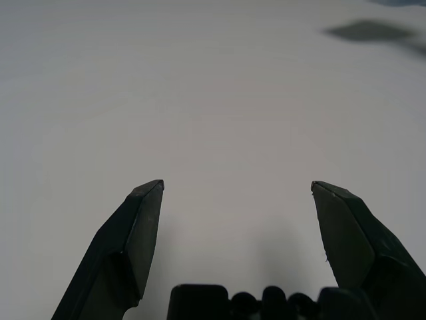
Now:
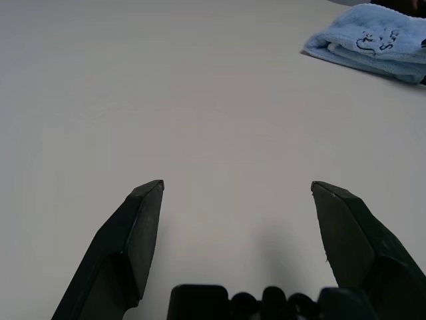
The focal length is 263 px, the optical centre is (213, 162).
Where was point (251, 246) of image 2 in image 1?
[273, 244]
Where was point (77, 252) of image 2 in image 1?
hidden
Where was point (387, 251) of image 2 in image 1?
on the gripper
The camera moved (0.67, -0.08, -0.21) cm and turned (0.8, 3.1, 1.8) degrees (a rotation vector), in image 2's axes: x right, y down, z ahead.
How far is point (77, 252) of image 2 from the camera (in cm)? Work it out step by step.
Match in image 1: hidden, so can't triangulate
Depth by eye ≈ 15.6 cm
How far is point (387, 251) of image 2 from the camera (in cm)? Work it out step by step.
Match in image 1: it moves with the camera, so can't triangulate
Depth by eye ≈ 7.1 cm
